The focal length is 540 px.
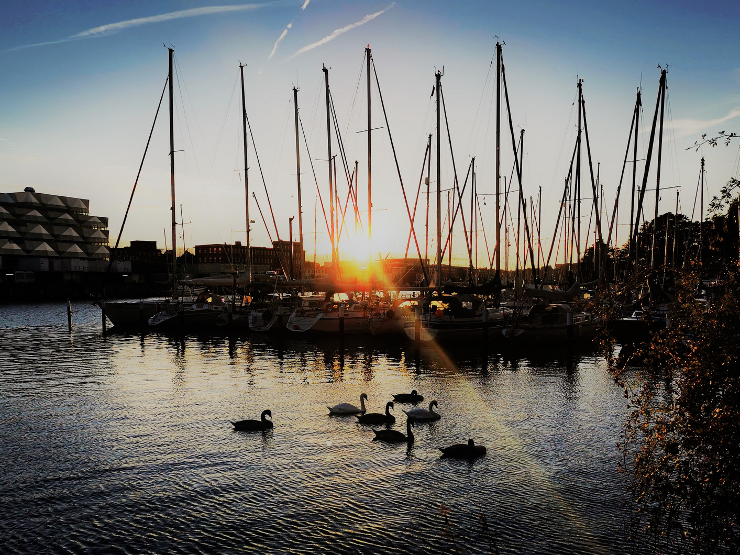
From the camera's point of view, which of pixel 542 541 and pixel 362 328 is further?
pixel 362 328

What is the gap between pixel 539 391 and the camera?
24.9m

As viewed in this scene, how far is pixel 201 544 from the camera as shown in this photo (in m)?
10.4

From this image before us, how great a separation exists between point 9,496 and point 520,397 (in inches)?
735

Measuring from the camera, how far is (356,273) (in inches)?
2010

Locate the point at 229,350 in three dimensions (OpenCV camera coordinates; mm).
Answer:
(-10550, 5470, 40171)

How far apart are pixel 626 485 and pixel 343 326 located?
31.8m

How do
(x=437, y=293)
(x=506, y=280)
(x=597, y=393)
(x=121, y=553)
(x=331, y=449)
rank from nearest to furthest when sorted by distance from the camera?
1. (x=121, y=553)
2. (x=331, y=449)
3. (x=597, y=393)
4. (x=437, y=293)
5. (x=506, y=280)

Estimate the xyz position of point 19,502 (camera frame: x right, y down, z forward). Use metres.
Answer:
(-8.10, 5.20, 12.19)

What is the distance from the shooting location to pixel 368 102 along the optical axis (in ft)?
154

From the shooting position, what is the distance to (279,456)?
50.6ft

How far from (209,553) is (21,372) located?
26.8 metres

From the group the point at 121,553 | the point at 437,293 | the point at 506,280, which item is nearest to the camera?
the point at 121,553

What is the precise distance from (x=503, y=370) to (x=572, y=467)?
54.4 feet

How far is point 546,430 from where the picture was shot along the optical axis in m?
18.3

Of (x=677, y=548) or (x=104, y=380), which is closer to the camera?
(x=677, y=548)

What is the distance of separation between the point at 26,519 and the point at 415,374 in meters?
21.0

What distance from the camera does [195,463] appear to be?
14833 millimetres

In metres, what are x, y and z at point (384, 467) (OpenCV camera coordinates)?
(0.38, 5.10, 14.60)

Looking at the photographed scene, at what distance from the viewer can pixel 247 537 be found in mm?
10712

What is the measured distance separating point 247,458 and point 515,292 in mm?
44745

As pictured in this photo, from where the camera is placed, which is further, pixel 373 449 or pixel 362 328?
pixel 362 328

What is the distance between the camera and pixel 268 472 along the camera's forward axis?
46.6 ft
